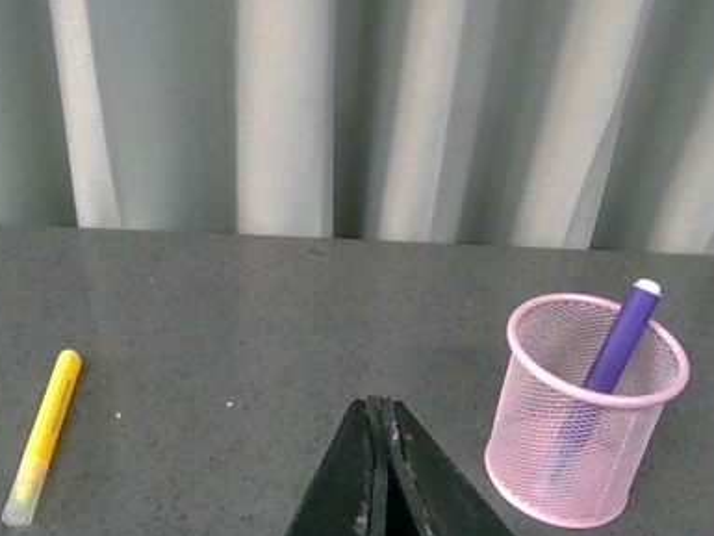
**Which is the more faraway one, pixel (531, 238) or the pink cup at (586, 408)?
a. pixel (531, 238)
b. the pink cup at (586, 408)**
a

